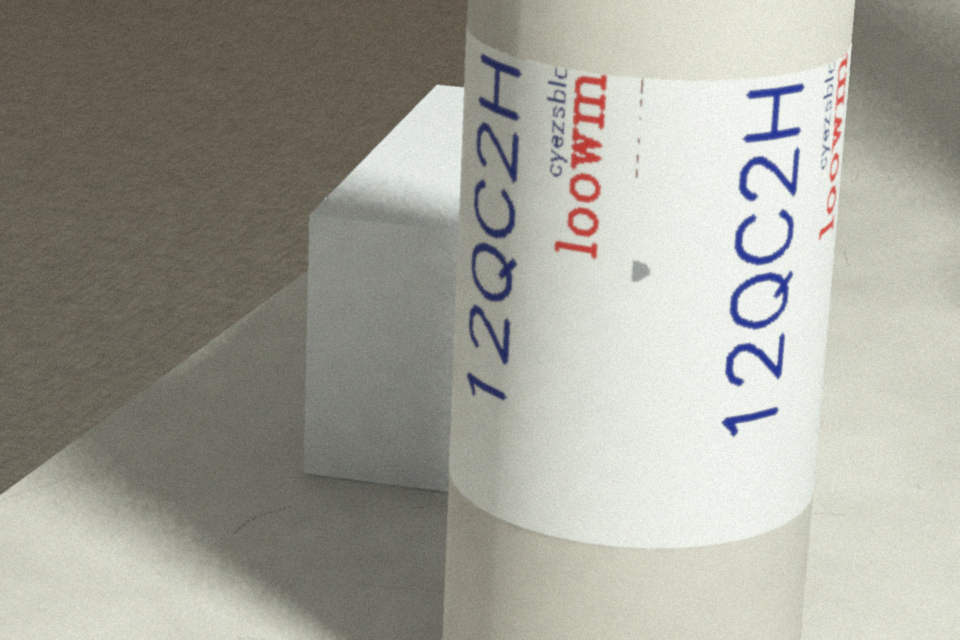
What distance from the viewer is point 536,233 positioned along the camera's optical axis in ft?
1.459

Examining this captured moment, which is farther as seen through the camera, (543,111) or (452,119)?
(452,119)

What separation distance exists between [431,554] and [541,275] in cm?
11.4

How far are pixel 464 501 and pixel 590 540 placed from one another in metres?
0.026

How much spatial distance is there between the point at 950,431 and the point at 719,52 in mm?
208

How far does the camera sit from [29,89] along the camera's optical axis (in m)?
3.265

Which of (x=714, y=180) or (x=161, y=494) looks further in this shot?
(x=161, y=494)

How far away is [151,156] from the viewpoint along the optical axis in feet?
9.974

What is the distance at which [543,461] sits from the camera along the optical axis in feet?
1.494

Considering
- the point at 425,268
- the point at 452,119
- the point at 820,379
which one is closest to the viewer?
the point at 820,379

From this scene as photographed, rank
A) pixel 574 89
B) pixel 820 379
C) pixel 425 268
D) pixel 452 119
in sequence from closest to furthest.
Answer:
1. pixel 574 89
2. pixel 820 379
3. pixel 425 268
4. pixel 452 119

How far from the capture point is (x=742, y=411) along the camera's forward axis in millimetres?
452

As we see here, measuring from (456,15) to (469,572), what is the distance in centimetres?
322.5

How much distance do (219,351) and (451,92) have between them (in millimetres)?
77

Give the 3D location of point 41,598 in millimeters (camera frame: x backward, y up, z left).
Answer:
(-522, -50, 78)

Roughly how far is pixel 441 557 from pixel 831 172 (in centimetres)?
13.0

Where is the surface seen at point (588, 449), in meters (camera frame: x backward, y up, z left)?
(-0.451, -0.020, -0.017)

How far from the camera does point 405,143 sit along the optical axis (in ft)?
1.992

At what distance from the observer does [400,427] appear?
571 millimetres

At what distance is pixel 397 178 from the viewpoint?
58.3 centimetres

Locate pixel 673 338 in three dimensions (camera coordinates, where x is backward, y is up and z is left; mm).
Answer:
(-444, -3, -29)

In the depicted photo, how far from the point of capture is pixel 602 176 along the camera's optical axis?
0.437 meters
